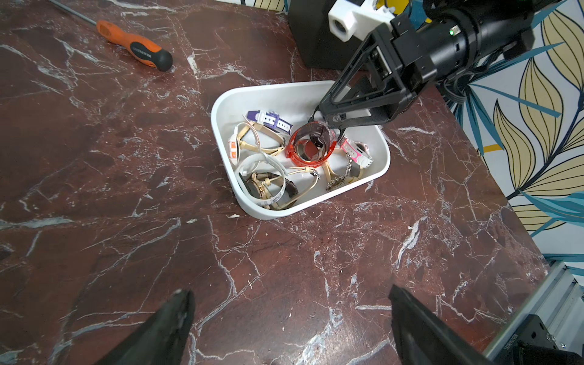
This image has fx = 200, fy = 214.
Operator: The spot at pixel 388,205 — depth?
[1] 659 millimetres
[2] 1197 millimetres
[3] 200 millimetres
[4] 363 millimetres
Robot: [4] 363 millimetres
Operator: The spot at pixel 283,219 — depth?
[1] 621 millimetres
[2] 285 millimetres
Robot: [2] 285 millimetres
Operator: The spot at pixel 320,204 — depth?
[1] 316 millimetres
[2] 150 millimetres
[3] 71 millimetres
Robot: [1] 316 millimetres
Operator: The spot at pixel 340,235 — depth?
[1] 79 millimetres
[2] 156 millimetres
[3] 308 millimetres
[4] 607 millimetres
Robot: [3] 308 millimetres
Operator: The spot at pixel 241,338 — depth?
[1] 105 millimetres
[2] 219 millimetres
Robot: [2] 219 millimetres
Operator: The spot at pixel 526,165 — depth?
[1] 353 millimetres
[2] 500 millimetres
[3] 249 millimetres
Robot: [2] 500 millimetres
